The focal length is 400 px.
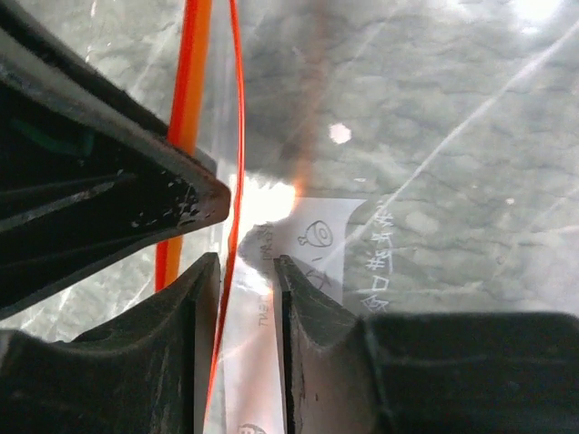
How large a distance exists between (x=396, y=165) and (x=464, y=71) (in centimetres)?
3.3

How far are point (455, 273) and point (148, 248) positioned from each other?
0.127m

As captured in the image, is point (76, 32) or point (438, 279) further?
point (76, 32)

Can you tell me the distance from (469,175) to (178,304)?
3.67 inches

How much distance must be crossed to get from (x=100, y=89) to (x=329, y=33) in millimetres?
74

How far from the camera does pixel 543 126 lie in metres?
0.115

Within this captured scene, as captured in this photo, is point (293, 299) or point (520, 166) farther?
point (520, 166)

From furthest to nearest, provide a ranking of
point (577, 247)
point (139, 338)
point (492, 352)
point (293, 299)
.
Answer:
point (577, 247), point (293, 299), point (139, 338), point (492, 352)

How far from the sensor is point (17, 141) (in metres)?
0.078

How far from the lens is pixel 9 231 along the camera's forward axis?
0.085 meters

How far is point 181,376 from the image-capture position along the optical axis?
3.18 inches

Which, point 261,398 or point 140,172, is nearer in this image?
point 140,172

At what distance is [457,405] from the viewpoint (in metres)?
0.030

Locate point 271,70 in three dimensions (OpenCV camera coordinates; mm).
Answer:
(-7, -51, 138)

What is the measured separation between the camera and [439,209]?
130mm

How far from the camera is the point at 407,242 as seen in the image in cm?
13.5

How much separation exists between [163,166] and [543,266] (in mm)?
114

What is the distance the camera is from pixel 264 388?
6.75 inches

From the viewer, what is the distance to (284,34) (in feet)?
0.439

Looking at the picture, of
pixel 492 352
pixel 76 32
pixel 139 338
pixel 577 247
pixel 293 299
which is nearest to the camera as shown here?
pixel 492 352

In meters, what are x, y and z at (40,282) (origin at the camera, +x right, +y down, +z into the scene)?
(-0.062, 0.016, 0.093)

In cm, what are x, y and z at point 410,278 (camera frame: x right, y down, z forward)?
(4.1, 2.1, 13.8)

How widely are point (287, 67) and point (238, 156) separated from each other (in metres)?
0.037
